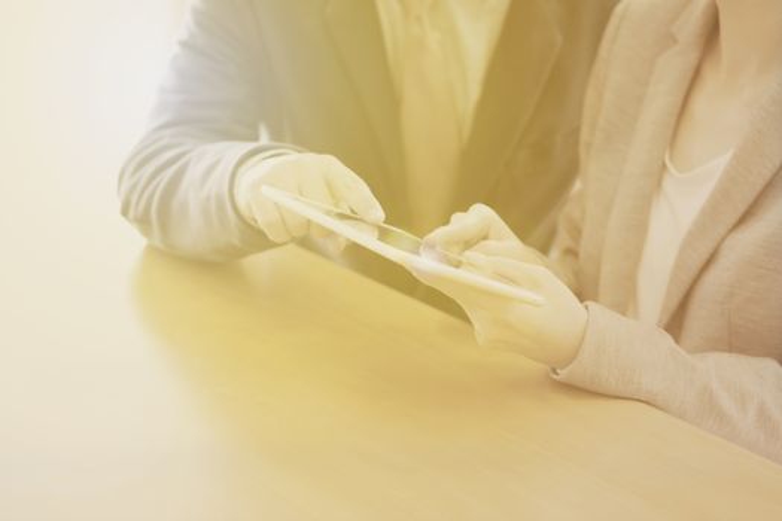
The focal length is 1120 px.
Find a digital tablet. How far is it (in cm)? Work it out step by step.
Pixel: (392, 243)
Edges: (261, 189), (541, 302)
Span in pixels = sqrt((541 - 261)^2 + (302 - 189)^2) = 302 px
Real span ≈ 22.0 cm
Depth = focal length * real span / span in pixels = 1120 * 22.0 / 302 = 81.6 cm
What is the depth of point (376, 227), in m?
0.847
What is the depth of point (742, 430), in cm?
85.7
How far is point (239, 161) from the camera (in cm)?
94.4
